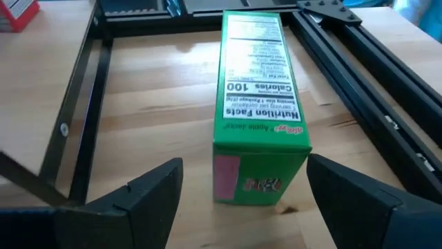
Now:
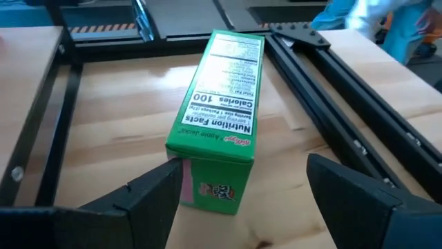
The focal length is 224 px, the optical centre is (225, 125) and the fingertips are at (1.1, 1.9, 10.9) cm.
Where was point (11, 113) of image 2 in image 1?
[53, 80]
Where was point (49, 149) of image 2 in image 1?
[85, 116]
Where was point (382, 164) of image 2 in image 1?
[414, 139]
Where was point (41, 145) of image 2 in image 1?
[80, 112]
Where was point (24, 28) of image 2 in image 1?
[61, 2]
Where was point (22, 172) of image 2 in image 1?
[67, 129]
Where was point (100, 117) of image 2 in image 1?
[130, 88]
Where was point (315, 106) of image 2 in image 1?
[345, 83]
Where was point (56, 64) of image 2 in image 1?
[90, 38]
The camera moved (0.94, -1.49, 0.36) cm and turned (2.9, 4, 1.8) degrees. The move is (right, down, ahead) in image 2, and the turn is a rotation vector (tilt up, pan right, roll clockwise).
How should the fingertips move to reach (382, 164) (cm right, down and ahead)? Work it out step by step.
In image 1: (414, 139)
Lens distortion: small
Corrected for the turn = (414, 139) rotated by (-2.9, -4, -1.8) degrees = (390, 144)
Disparity in y = 144 - 164 = -20 px
Pixels from centre = 144 - 125 = 19 px
Depth = (focal length * move down - pixels from centre * move ahead) / disparity = (224 * (-1.49) - 19 * 0.36) / (-20) = (-333.76 - 6.84) / (-20) = -340.6 / (-20) = 17.0 cm
Right of the camera: about 12.0 cm
Down from the camera: about 3.1 cm
From the fingertips = (right, down, depth) - fingertips = (12.0, 3.1, 17.0) - (1.1, 1.9, 10.9) = (10.9, 1.2, 6.1) cm
Is that point where the fingertips would close? no
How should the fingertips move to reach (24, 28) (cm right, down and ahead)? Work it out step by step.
In image 1: (61, 2)
Lens distortion: small
Corrected for the turn = (61, 2) rotated by (-2.9, -4, -1.8) degrees = (37, 16)
Disparity in x = 37 - 24 = 13 px
Pixels from centre = 37 - 225 = -188 px
Depth = (focal length * move right - pixels from centre * move ahead) / disparity = (224 * 0.94 - (-188) * 0.36) / 13 = (210.56 - (-67.68)) / 13 = 278.24 / 13 = 21.4 cm
Right of the camera: about -19.4 cm
Down from the camera: about -9.4 cm
From the fingertips = (right, down, depth) - fingertips = (-19.4, -9.4, 21.4) - (1.1, 1.9, 10.9) = (-20.5, -11.3, 10.5) cm
Is that point where the fingertips would close? no
